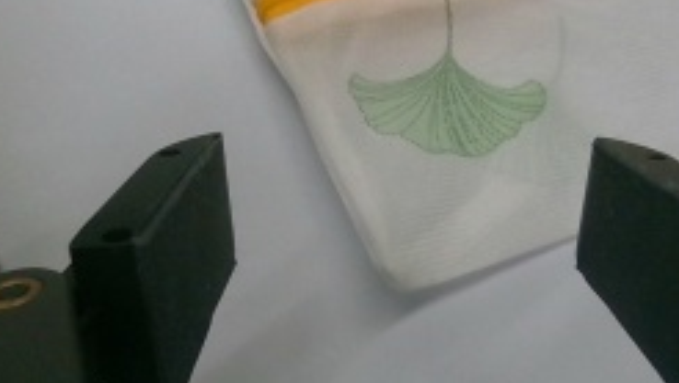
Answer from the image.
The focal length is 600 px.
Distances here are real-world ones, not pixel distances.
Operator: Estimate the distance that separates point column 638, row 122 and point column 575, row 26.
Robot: It comes to 4 centimeters.
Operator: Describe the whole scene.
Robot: A pale fabric item with a fan-shaped leaf printed on it lies on a plain, light surface, with a bit of yellow-orange at its upper left. Two dark gripper jaws reach in from the left and right edges of the view.
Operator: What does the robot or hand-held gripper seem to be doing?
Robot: Reaching toward the fabric item
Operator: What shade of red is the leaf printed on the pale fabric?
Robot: It isn't red; it's green.
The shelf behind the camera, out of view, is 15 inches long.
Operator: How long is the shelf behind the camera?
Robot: The shelf is 15 inches long.
